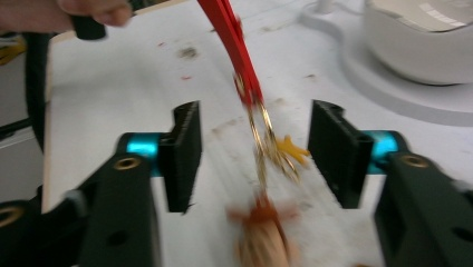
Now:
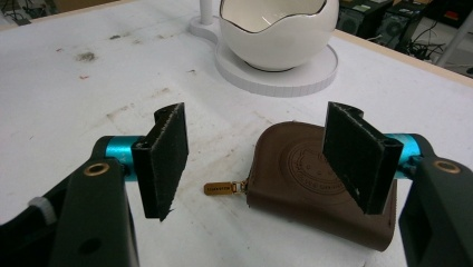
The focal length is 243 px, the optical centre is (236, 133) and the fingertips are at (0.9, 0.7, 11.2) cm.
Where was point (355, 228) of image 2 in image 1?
out of view
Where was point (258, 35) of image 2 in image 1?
[434, 35]
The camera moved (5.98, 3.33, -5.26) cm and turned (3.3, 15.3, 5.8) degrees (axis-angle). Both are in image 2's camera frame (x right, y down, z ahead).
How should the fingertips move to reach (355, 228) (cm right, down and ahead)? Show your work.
Same point in image 1: out of view, so can't triangulate
Depth ≈ 15.6 cm
Right of the camera = (x - centre x) · depth / focal length = (355 - 236) · 15.6 / 243 = 7.6 cm
Down from the camera = (y - centre y) · depth / focal length = (228 - 133) · 15.6 / 243 = 6.1 cm
From the fingertips = (right, down, depth) - fingertips = (7.6, 6.1, 15.6) - (0.9, 0.7, 11.2) = (6.7, 5.4, 4.4) cm
Would closing now pinch that exact spot? no
